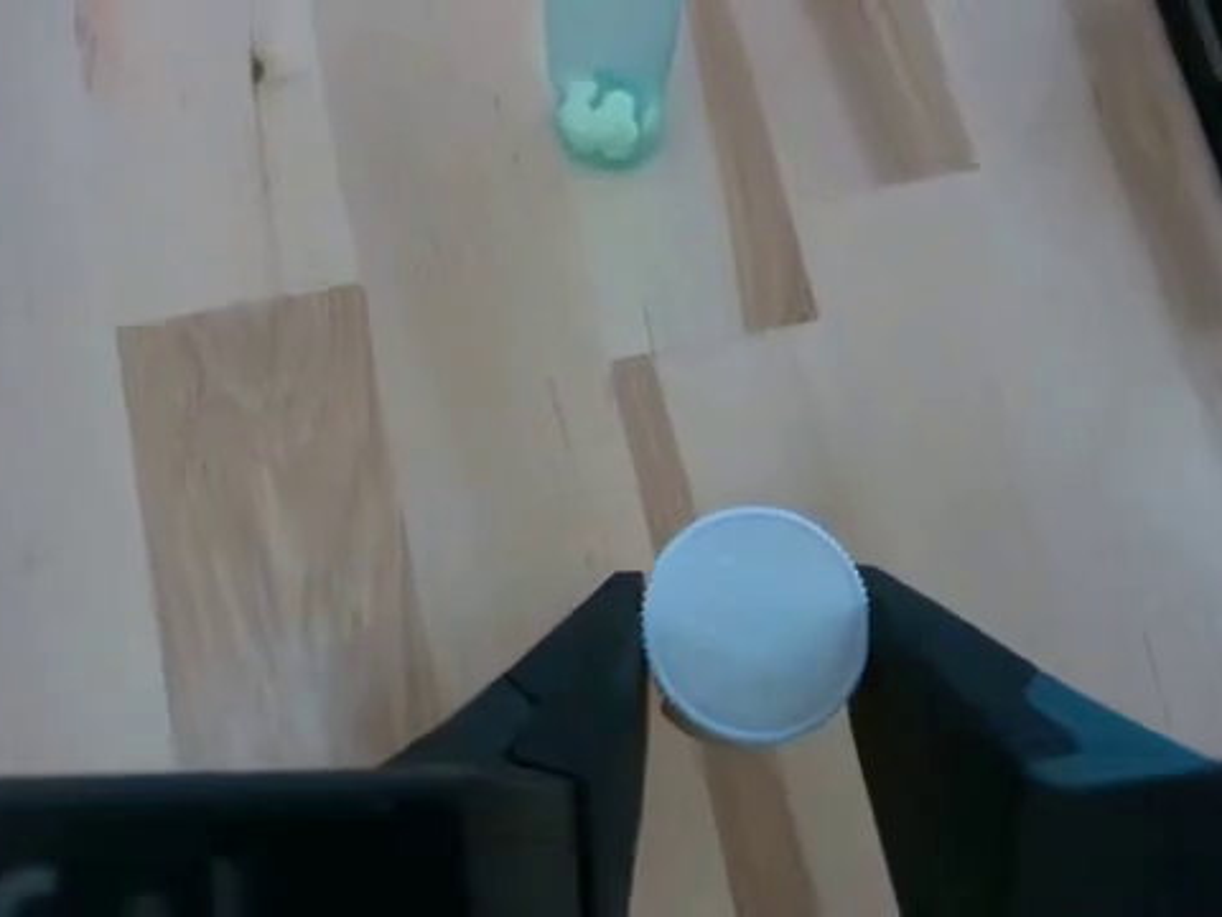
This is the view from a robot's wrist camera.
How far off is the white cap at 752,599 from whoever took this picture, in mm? It's roughly 94 mm from the lens.
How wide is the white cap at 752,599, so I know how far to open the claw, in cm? 2.5 cm wide.
